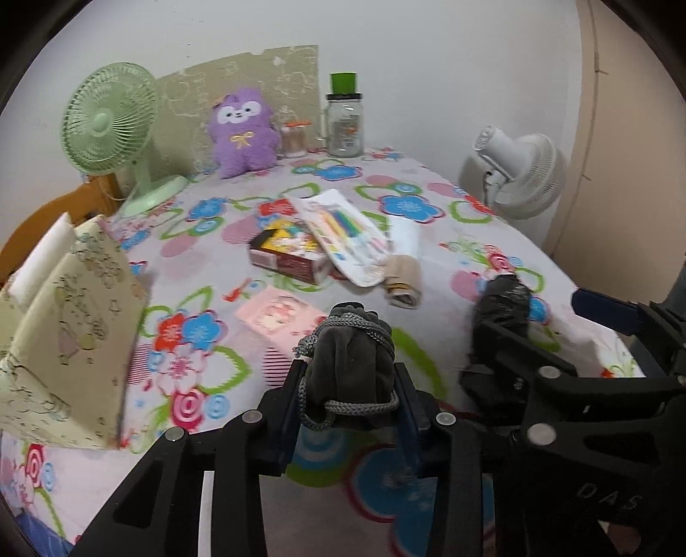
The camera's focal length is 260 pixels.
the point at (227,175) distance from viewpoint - 442 millimeters.
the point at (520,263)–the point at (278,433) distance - 263 millimeters.
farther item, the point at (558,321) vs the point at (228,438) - The point at (558,321).
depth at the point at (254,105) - 411 millimeters.
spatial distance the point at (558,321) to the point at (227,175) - 561 millimeters.
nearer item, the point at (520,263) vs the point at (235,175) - The point at (520,263).
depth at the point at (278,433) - 73 millimeters.
